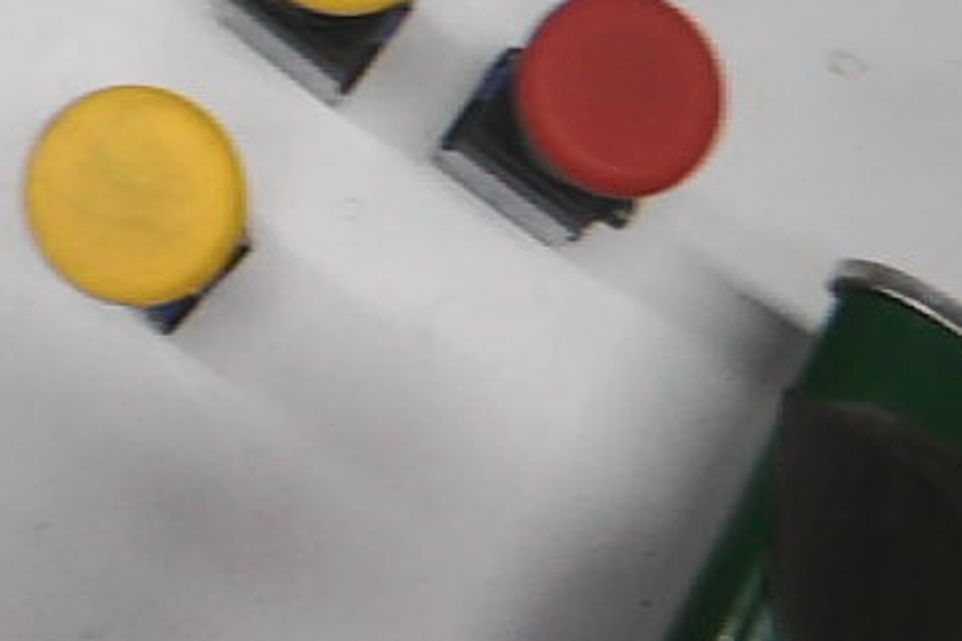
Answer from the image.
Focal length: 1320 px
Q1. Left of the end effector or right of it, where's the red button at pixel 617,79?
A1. Right

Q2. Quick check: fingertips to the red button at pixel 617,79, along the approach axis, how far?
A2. Roughly 13.2 centimetres

